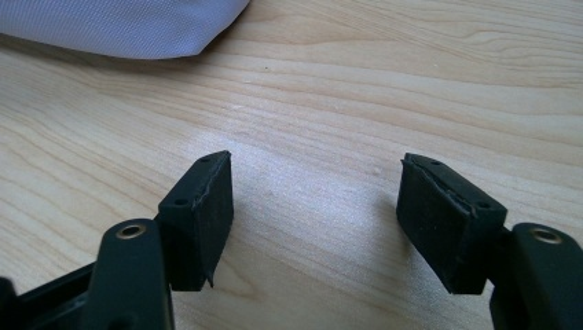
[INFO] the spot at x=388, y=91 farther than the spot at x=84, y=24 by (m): 0.028
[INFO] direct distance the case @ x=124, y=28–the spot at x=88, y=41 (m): 0.017
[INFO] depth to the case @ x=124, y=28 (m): 0.110
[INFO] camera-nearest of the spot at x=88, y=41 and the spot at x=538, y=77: spot at x=88, y=41
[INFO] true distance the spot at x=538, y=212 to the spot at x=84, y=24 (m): 0.177
